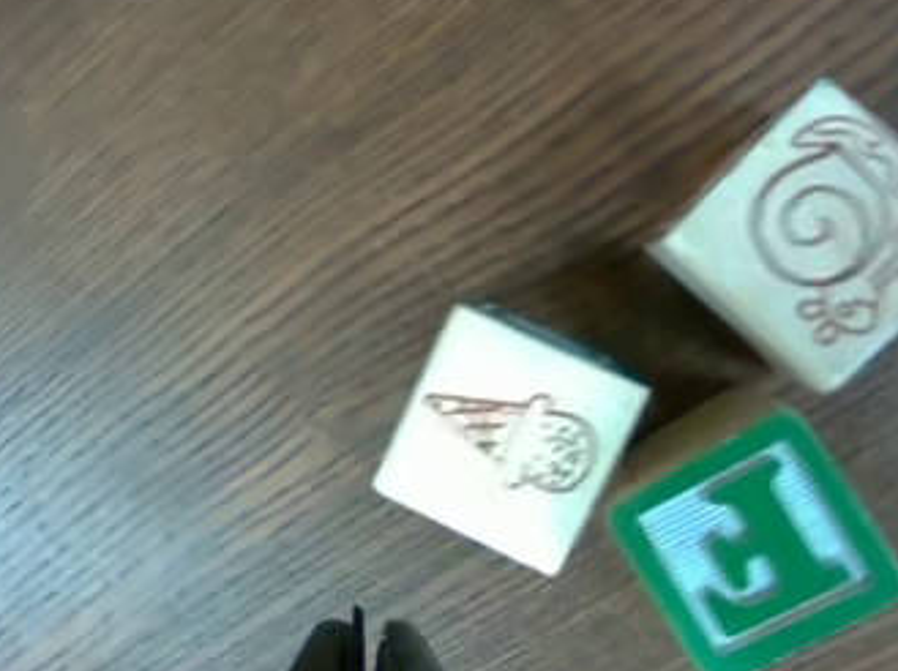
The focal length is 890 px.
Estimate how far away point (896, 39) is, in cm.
13.7
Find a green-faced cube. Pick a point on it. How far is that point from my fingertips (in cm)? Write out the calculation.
Where the fingertips would meet: at (366, 663), depth ≈ 9.5 cm
Green-faced cube: at (749, 535), depth ≈ 11.9 cm
Ahead = object depth - fingertip depth = 11.9 - 9.5 = 2.4 cm
Right of the fingertips ≈ 5.2 cm
Down from the fingertips ≈ -0.8 cm
Total distance = √(ahead² + right² + down²) = √(2.4² + 5.2² + (-0.8)²) = 5.8 cm
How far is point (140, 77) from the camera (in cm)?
16.6
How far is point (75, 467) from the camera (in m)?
0.175
